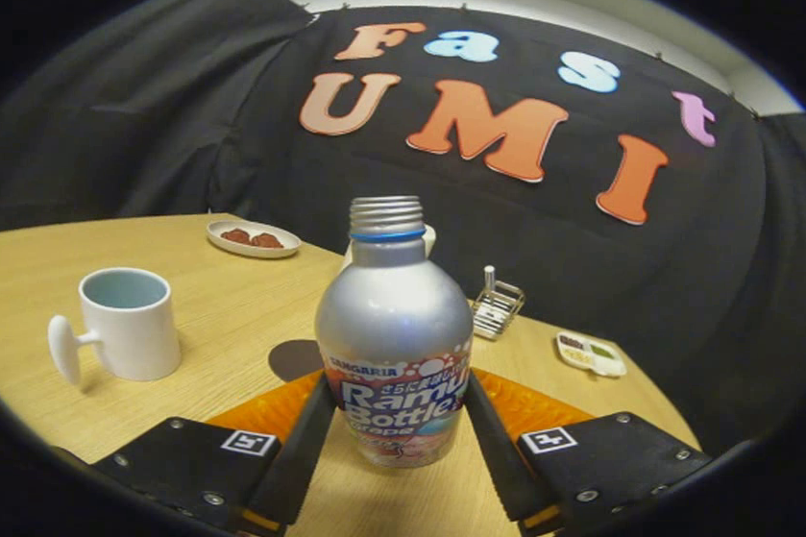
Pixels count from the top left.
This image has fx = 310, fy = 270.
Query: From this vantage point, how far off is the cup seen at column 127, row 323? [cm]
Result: The camera is 14.1 centimeters from the cup seen at column 127, row 323.
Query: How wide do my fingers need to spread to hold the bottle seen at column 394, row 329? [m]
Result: 0.058 meters
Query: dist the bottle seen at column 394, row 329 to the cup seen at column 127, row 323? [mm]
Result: Straight line: 171 millimeters.
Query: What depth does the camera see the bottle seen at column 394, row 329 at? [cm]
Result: 10.1 centimeters from the camera.
